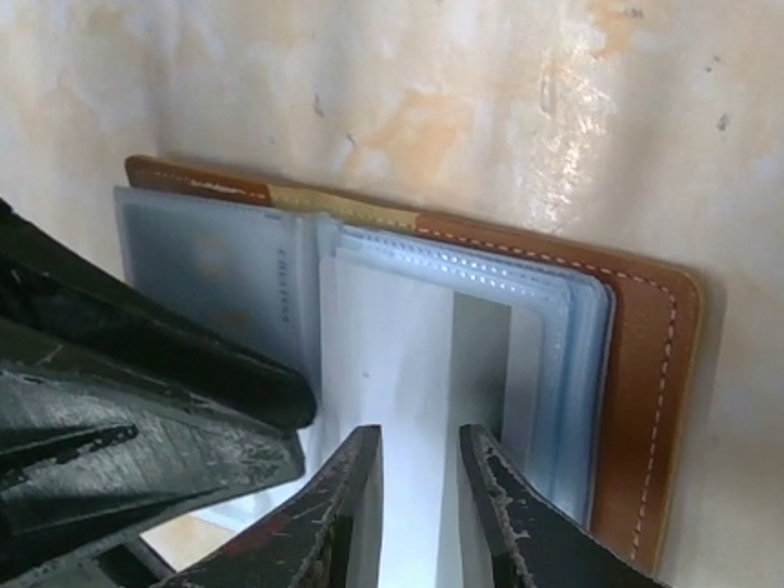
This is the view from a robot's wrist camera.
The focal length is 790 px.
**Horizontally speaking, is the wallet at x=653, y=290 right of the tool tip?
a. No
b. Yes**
b

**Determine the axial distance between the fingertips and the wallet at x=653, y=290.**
0.7 cm

